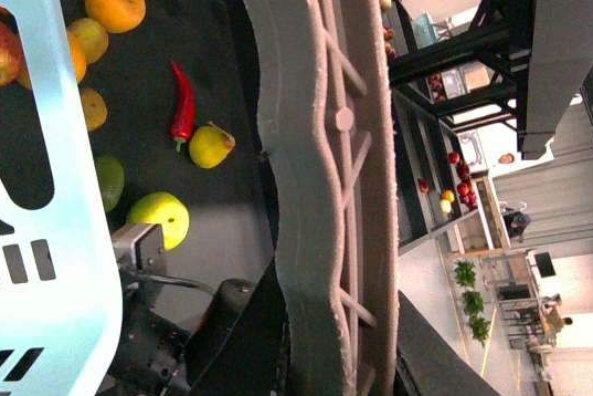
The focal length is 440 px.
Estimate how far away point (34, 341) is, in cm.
23.6
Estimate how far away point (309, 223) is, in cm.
6.6
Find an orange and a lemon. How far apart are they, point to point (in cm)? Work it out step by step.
Orange: at (116, 4), depth ~ 61.2 cm
Lemon: at (160, 208), depth ~ 57.4 cm
Gap across the image ~ 28.9 cm
Depth gap = 61.2 - 57.4 = 3.8 cm
Distance = sqrt(gap across the image**2 + depth gap**2) = sqrt(28.9**2 + 3.8**2) = 29.1 cm
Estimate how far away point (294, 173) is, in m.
0.066
